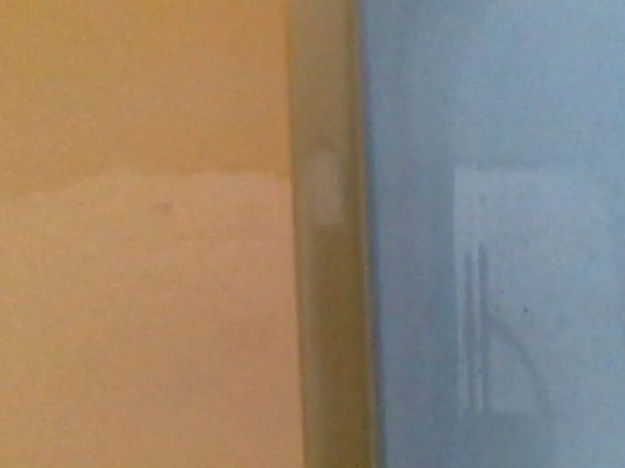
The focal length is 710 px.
[request] How far away from the viewer does the spot at x=589, y=329 sit?
[reply] 12.8 cm
[request] From the camera, how far is the spot at x=333, y=109?
[reply] 6.6 cm
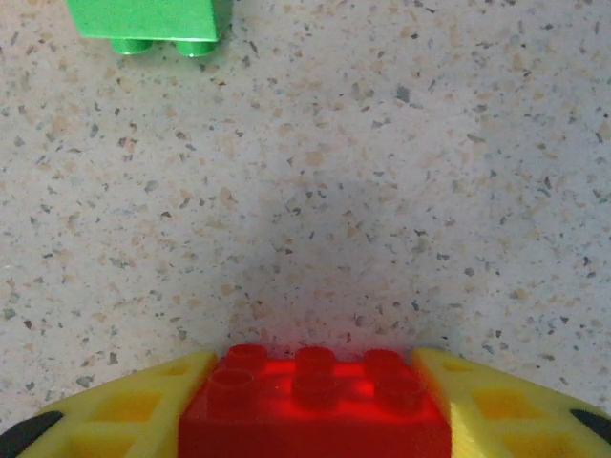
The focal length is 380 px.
[request] How far away from the viewer does the spot at x=588, y=334 sit?
[reply] 9.3 cm
[request] From the camera, how far is the spot at x=74, y=418?
[reply] 6.2 cm
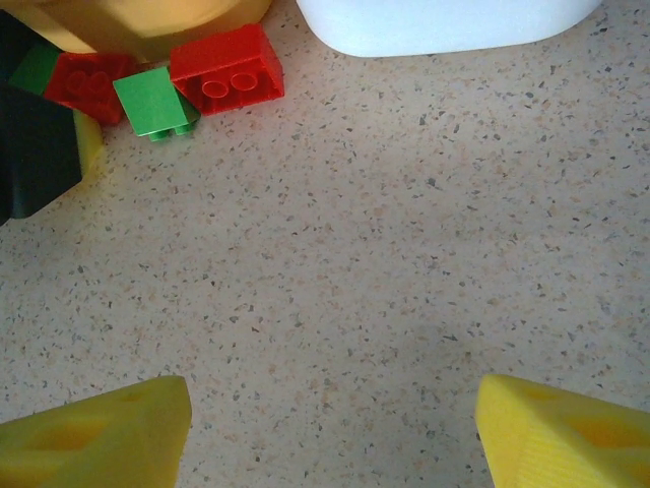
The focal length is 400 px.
[request] How far away from the viewer does the spot at x=204, y=256 sit?
[reply] 19.8 cm
[request] From the camera, how far is the spot at x=263, y=258?
[reply] 19.0 cm
